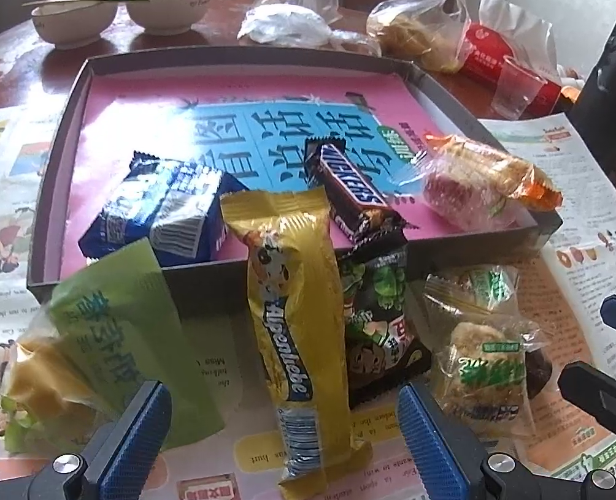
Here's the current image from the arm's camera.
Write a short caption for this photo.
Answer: Packaged snacks in and around a shallow box
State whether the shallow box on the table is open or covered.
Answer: Open
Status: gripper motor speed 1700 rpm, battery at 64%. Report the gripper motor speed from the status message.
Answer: 1700 rpm
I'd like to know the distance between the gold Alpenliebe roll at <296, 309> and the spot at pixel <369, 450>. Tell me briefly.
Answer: approx 70 mm
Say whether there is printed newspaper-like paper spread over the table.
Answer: Yes, there is.
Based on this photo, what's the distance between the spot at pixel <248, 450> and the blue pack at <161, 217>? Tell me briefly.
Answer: Best guess: 100 mm.
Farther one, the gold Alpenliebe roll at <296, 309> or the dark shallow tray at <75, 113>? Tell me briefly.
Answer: The dark shallow tray.
